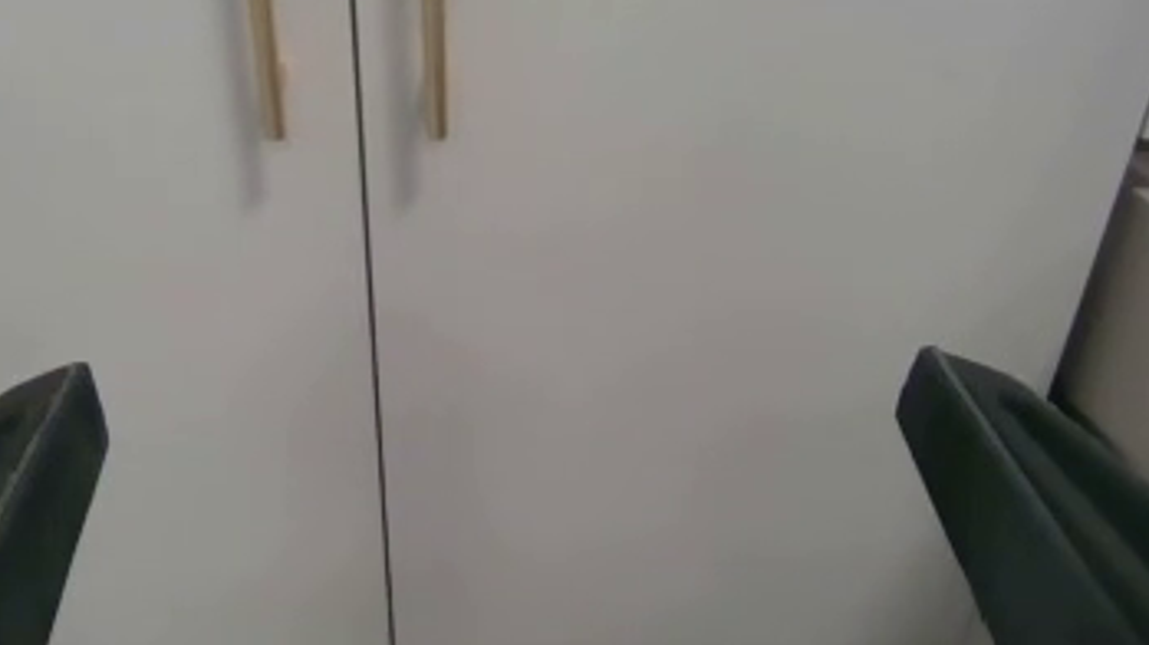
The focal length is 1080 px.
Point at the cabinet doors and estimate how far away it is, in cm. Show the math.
Pixel: (699, 166)
Opposite edges: (373, 274), (1088, 274)
Apparent span = 1088 - 373 = 715 px
True span ≈ 41.2 cm
Distance from the camera = focal length · true span / apparent span = 1080 · 41.2 / 715 = 62.2 cm
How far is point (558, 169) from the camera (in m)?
0.581
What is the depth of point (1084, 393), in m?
0.652
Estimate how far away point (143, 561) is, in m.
0.745
